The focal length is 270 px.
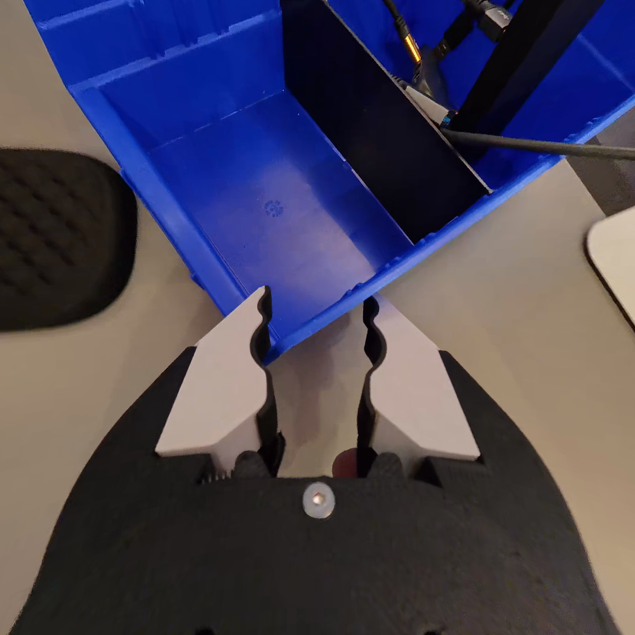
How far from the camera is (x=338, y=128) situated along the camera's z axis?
202mm

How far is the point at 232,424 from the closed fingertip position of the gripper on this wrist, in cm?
9.8

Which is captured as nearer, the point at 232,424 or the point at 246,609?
the point at 246,609

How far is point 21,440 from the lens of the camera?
0.161 m

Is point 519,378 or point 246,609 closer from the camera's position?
point 246,609

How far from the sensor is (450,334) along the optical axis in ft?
0.665

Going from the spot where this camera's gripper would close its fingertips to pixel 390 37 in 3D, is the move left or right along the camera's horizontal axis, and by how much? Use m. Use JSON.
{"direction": "right", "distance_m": 0.059}

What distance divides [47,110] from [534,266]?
0.413m

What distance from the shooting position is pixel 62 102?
0.213 meters

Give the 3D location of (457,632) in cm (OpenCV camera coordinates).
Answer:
(1.9, 4.3, 3.6)

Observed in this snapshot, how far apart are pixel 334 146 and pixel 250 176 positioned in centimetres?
7.4

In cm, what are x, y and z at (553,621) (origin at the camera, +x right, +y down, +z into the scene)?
(3.3, 4.3, 3.8)

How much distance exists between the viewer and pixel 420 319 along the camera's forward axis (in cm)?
20.3

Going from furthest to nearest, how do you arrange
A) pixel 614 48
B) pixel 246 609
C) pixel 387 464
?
pixel 614 48, pixel 387 464, pixel 246 609

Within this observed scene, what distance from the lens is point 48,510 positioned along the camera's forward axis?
0.507 feet

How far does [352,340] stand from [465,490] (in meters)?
0.141

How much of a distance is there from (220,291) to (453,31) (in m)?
0.235

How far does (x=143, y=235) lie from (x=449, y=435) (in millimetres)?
225

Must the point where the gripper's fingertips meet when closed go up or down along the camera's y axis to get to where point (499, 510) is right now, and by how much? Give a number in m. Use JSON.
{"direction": "down", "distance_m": 0.052}

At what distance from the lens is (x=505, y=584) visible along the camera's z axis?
0.040m

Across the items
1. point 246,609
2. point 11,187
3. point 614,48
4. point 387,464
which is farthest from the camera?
point 11,187

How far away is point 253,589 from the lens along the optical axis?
40mm

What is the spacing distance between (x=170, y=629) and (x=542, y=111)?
29.8 cm

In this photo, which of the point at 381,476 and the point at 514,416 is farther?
the point at 514,416

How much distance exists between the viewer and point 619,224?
0.236 metres

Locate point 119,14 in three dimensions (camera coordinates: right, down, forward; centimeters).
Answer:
(-10.7, -16.4, 14.4)

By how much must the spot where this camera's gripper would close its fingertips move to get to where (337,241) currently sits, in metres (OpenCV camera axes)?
(0.015, -0.043, 0.050)
